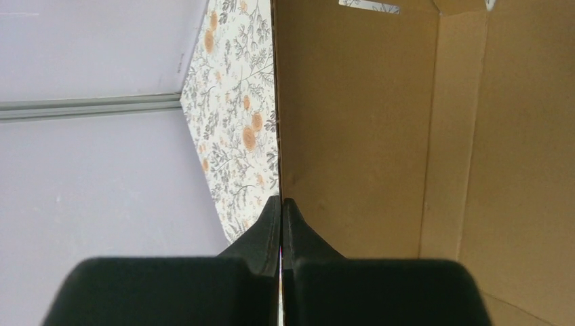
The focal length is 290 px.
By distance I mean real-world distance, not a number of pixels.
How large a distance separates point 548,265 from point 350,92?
0.520 feet

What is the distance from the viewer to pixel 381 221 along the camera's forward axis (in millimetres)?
211

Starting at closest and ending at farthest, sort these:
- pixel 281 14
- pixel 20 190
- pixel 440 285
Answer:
pixel 440 285 → pixel 281 14 → pixel 20 190

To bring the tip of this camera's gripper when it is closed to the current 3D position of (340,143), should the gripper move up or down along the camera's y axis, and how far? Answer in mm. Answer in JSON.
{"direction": "up", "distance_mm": 33}

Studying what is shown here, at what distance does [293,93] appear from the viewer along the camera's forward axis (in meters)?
0.156

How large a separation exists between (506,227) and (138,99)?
731 millimetres

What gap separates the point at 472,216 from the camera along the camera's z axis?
0.207 meters

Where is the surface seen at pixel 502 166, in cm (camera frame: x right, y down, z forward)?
(13.8, 0.0, 18.7)

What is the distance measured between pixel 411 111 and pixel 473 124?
0.041 meters

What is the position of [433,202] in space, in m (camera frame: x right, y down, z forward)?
(0.114, 0.028, 0.229)

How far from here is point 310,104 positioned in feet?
0.538

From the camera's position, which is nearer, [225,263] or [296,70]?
[225,263]

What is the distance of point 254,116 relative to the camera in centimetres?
43.4

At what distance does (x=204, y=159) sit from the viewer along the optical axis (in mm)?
648

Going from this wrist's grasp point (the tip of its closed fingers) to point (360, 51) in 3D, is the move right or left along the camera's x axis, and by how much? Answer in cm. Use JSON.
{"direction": "right", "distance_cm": 4.6}

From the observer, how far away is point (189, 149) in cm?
71.4

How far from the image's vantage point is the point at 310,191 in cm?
17.1

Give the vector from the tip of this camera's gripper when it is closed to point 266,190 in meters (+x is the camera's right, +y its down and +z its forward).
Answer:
(-0.032, 0.018, 0.298)

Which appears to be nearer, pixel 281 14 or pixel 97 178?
pixel 281 14

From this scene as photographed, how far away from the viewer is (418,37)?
0.661 feet

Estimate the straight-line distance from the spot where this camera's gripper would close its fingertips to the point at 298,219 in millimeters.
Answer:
38

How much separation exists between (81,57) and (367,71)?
563mm

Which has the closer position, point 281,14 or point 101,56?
point 281,14

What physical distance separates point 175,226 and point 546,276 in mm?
608

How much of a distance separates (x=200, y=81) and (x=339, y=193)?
48.8 centimetres

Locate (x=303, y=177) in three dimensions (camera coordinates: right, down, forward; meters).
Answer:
(0.008, 0.006, 0.166)

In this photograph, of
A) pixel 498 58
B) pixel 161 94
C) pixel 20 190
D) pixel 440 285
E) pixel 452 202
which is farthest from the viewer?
pixel 161 94
